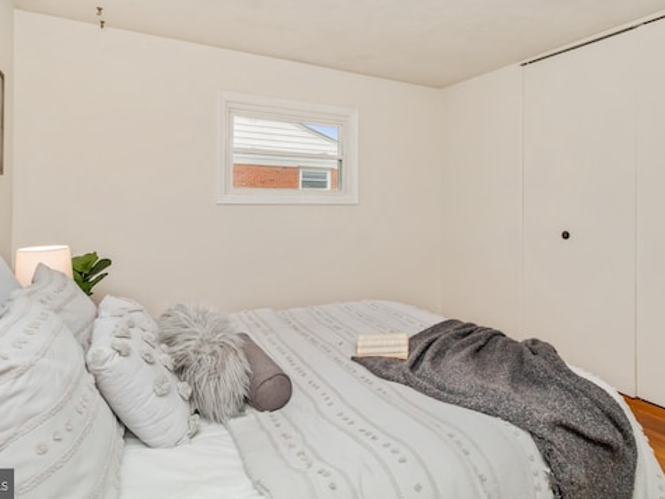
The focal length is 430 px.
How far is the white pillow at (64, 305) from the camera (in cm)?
139.7
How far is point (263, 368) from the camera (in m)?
1.376
